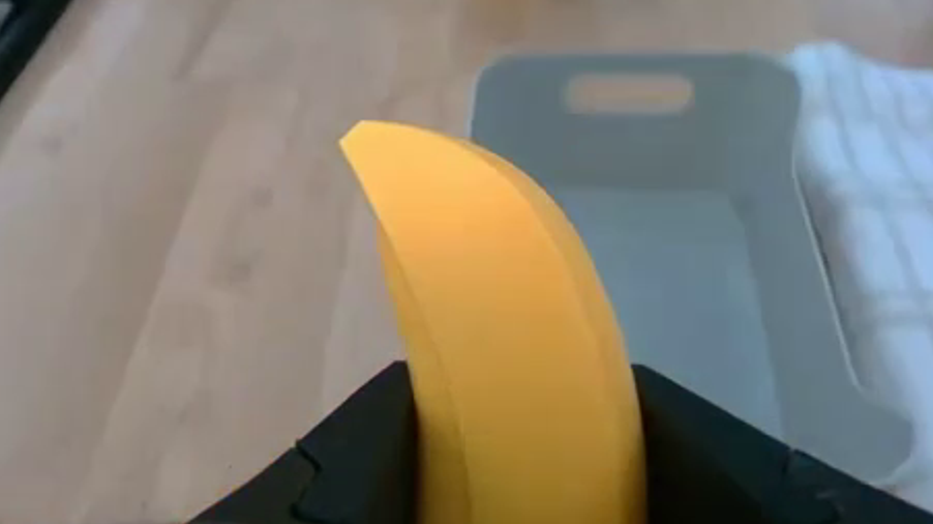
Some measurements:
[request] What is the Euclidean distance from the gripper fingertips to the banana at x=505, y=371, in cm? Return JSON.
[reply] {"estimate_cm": 2.8}
